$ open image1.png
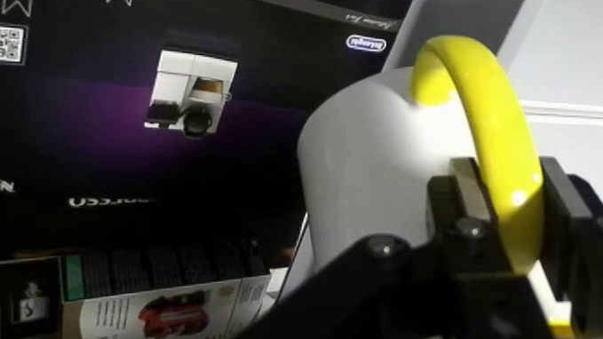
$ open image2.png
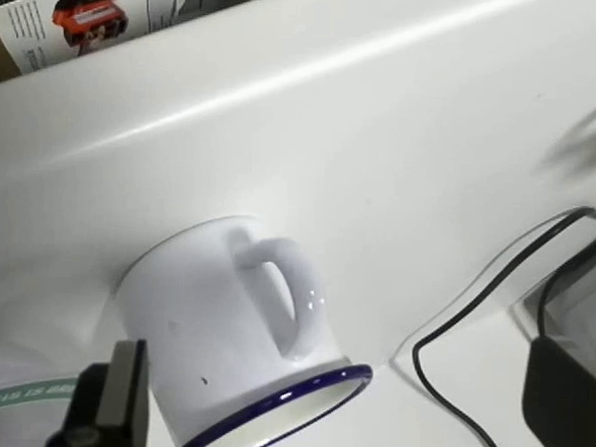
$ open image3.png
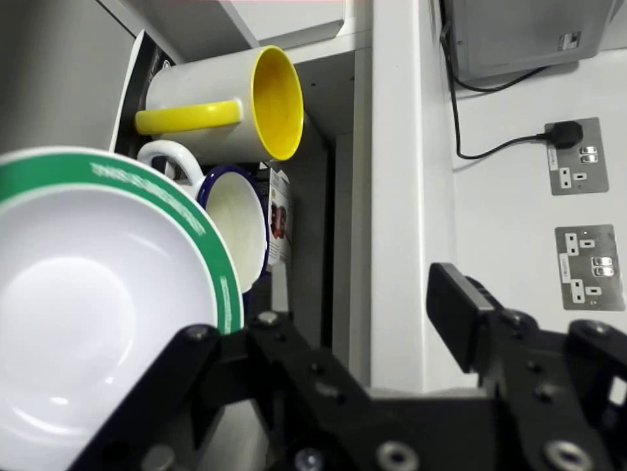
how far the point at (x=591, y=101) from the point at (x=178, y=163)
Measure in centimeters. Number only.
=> 87.0
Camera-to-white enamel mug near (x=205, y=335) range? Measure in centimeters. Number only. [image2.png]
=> 26.0
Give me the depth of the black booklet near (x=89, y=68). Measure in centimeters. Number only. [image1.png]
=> 27.8
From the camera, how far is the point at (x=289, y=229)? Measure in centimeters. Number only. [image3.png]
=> 50.9
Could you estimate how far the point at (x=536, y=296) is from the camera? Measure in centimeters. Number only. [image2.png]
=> 82.9
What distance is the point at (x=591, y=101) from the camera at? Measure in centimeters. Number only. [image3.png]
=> 87.5
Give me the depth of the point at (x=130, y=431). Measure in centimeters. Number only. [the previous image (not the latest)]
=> 11.3
